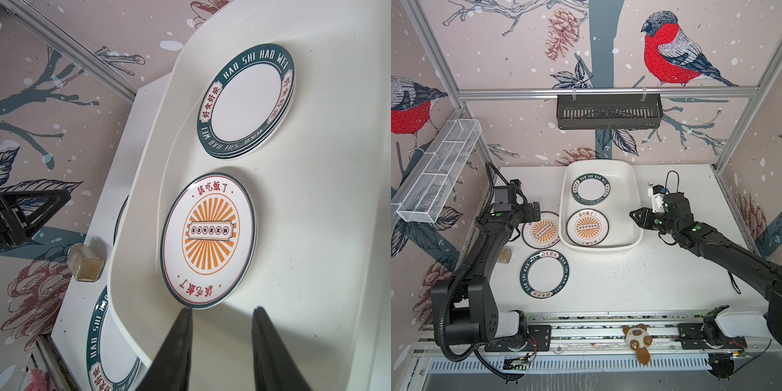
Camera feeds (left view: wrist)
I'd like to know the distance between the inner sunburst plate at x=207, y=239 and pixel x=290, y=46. About 30.9 cm
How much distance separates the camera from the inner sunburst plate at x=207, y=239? About 32.4 cm
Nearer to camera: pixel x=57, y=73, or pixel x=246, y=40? Pixel x=246, y=40
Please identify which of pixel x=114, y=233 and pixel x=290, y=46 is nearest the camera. Pixel x=290, y=46
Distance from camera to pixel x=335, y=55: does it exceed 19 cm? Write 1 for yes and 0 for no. 1
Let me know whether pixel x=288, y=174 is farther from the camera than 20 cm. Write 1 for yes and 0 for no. 1
